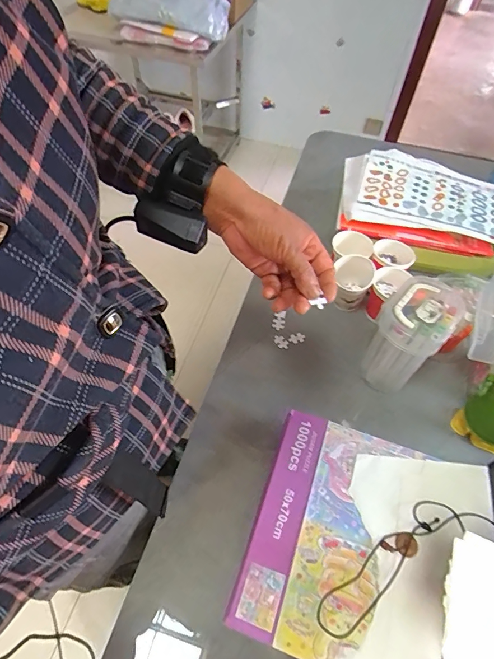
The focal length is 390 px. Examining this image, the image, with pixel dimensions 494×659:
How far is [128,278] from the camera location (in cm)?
32.9

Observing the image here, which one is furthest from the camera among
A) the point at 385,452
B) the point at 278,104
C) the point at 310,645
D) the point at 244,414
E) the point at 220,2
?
the point at 278,104

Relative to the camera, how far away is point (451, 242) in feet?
2.291

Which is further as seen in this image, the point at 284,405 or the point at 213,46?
the point at 213,46

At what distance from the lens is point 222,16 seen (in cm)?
127.2

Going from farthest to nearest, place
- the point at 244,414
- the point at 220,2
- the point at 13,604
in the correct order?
the point at 220,2
the point at 244,414
the point at 13,604

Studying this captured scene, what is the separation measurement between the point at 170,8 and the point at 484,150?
1.718 meters

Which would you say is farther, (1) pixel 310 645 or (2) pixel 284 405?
(2) pixel 284 405

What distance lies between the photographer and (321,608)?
421 mm

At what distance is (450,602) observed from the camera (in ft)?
0.976

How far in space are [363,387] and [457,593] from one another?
1.129 ft

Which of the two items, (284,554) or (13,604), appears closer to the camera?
(13,604)

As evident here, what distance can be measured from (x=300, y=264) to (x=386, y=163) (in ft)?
1.584

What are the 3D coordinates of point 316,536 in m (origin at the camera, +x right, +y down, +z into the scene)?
(0.081, 0.242, 0.462)

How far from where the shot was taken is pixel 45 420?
0.230 m

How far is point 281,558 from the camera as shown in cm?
45.0

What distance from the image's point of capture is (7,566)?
259mm

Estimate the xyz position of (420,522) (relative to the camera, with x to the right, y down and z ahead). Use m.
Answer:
(0.206, 0.228, 0.466)

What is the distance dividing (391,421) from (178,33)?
4.439 feet

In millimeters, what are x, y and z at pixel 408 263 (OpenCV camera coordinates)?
(264, -107, 641)

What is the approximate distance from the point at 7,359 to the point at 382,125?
1.944 m

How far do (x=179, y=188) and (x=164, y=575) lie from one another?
1.468 ft

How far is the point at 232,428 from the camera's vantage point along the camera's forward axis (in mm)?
581
